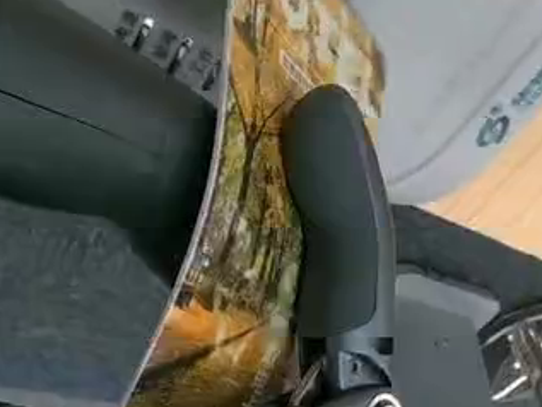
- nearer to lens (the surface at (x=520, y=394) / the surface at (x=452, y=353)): The surface at (x=452, y=353)
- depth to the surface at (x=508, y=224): 0.8 feet
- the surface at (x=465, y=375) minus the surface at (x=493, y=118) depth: 4.0 feet
